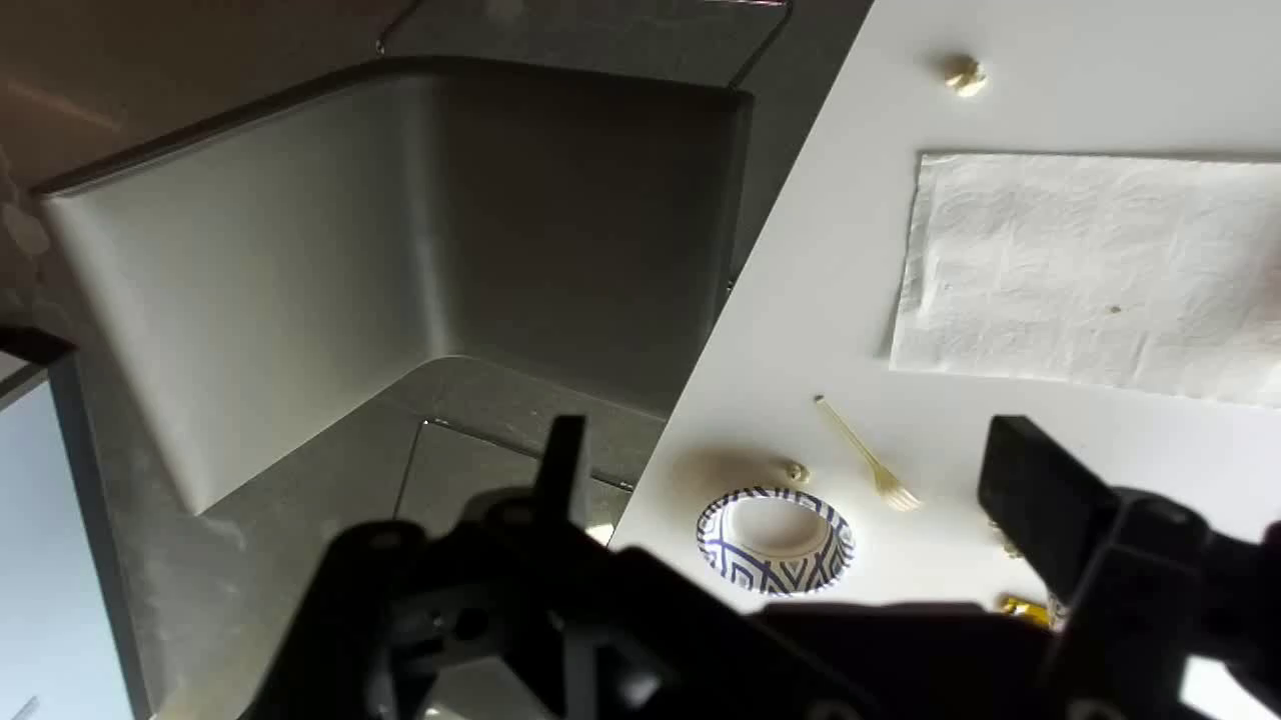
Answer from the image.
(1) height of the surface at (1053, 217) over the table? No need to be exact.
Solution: 0 millimetres.
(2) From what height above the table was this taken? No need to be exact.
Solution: 521 millimetres.
